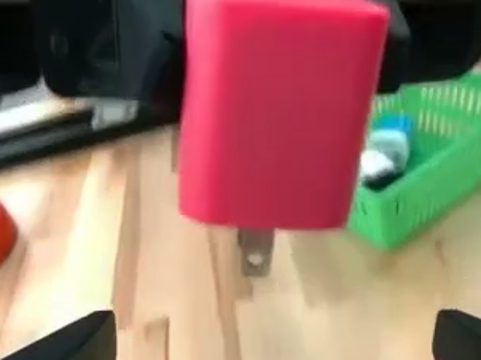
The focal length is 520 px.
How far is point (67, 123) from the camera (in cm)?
58.1
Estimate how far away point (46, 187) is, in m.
0.513
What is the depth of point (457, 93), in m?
0.387
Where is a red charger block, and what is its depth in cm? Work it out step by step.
Position in the image: (282, 42)
Endpoints: (183, 101), (368, 114)
Size in the image = √((368 − 183)² + (114 − 101)²) = 185 px
Actual size ≈ 3.0 cm
Depth = focal length × actual size / size in the image = 520 × 3.0 / 185 = 8.4 cm
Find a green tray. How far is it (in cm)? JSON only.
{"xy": [467, 112], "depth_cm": 38.5}
